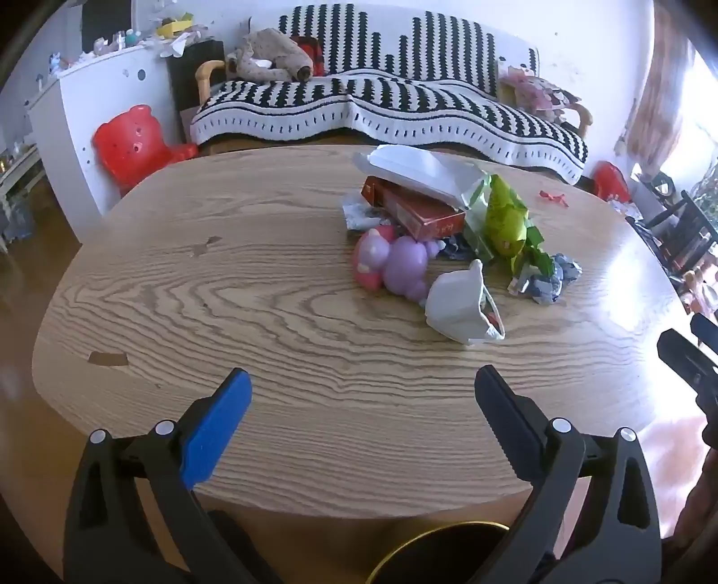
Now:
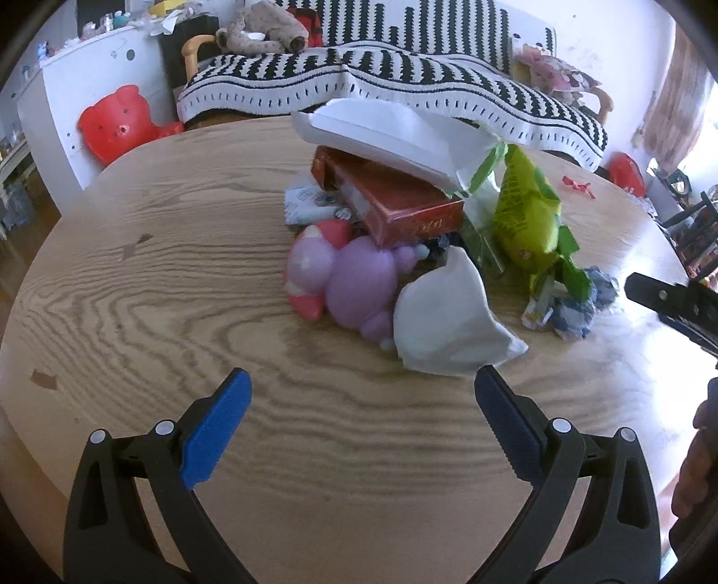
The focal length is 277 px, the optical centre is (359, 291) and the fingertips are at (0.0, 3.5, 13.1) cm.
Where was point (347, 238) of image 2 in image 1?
[395, 237]
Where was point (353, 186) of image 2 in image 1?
[396, 203]
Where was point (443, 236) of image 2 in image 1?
[452, 235]
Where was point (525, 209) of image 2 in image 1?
[503, 216]
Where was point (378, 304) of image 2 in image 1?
[417, 277]
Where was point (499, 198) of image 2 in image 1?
[487, 210]
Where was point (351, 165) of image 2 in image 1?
[394, 189]
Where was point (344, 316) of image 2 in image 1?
[395, 286]
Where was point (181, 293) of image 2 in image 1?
[264, 278]
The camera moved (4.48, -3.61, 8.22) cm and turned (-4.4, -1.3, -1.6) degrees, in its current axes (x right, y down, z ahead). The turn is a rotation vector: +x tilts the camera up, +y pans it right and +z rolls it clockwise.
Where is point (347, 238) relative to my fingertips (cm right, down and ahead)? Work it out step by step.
Match in image 1: (395, 237)
Lens distortion: small
With the camera's turn undone = (395, 237) rotated by (4.4, 1.3, 1.6) degrees = (404, 215)
Disparity in x = 404 - 347 = 57 px
Pixels from centre = 404 - 359 = 45 px
Depth = (focal length * move right - pixels from centre * move ahead) / disparity = (277 * 4.48 - 45 * 8.22) / 57 = (1240.96 - 369.9) / 57 = 871.06 / 57 = 15.3 cm
Right of the camera = (x - centre x) * depth / focal length = (347 - 359) * 15.3 / 277 = -0.7 cm
Down from the camera = (y - centre y) * depth / focal length = (238 - 291) * 15.3 / 277 = -2.9 cm
From the fingertips = (right, down, depth) - fingertips = (-0.7, -2.9, 15.3) - (0.0, 3.5, 13.1) = (-0.7, -6.4, 2.2) cm
Between the fingers? no
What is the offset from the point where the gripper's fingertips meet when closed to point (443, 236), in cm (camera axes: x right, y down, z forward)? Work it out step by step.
Match in image 1: (452, 235)
Lens distortion: too large to triangulate
Depth by eye: about 17.2 cm
Right of the camera: about 5.4 cm
Down from the camera: about -3.6 cm
From the fingertips = (right, down, depth) - fingertips = (5.4, -3.6, 17.2) - (0.0, 3.5, 13.1) = (5.4, -7.1, 4.1) cm
Between the fingers? no
